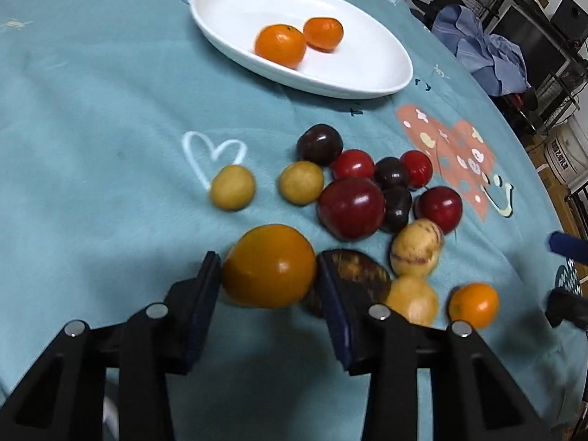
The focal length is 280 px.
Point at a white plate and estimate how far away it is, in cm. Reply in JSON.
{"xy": [371, 65], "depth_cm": 29.5}
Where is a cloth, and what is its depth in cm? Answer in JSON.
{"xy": [85, 113], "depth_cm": 17.2}
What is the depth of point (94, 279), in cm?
12.4
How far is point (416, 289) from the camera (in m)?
0.136
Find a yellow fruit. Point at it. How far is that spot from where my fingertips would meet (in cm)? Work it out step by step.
Where the fingertips would meet: at (266, 259), depth ≈ 13.1 cm
Yellow fruit: at (302, 180), depth ≈ 16.6 cm
Forward = object depth - fingertip depth = 16.6 - 13.1 = 3.5 cm
Right of the fingertips ≈ 2.1 cm
Down from the fingertips ≈ -3.7 cm
Straight-line distance = sqrt(forward^2 + right^2 + down^2) = sqrt(3.5^2 + 2.1^2 + (-3.7)^2) = 5.5 cm
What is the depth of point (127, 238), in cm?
14.1
